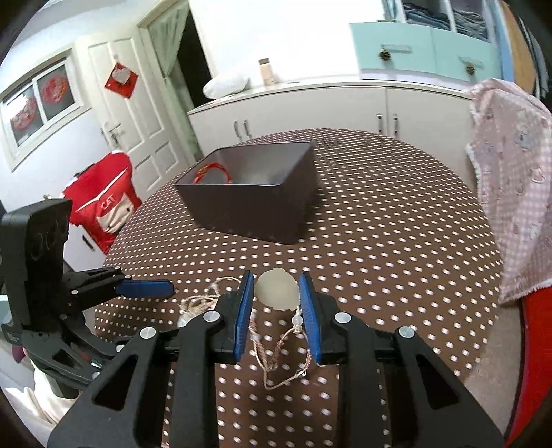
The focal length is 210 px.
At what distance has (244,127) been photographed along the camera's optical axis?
1071 millimetres

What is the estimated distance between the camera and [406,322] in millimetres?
120

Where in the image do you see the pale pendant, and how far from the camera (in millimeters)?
(278, 289), 119 millimeters

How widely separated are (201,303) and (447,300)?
0.678 ft

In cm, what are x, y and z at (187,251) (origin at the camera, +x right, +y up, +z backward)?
(-10.3, -3.1, -23.3)

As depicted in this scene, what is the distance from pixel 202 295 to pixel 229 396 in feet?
0.31

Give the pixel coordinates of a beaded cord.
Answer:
[286,355]

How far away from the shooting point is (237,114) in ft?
3.37

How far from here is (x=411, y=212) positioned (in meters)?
0.20

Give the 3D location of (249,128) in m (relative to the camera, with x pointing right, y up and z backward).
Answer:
(-0.140, 0.519, -1.060)

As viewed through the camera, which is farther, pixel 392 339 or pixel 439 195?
pixel 439 195

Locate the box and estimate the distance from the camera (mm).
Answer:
[255,193], 176 mm

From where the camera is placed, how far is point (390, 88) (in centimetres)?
63.3

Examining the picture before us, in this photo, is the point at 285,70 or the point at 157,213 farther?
the point at 285,70

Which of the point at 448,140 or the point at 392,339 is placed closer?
the point at 392,339

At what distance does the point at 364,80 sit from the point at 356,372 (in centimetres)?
98.4

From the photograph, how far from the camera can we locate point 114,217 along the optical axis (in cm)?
79.9

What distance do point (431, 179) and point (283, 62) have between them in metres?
1.36

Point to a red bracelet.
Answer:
(210, 172)

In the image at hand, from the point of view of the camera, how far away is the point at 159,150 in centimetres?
180.5

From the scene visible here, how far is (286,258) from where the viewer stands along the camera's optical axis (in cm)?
19.4
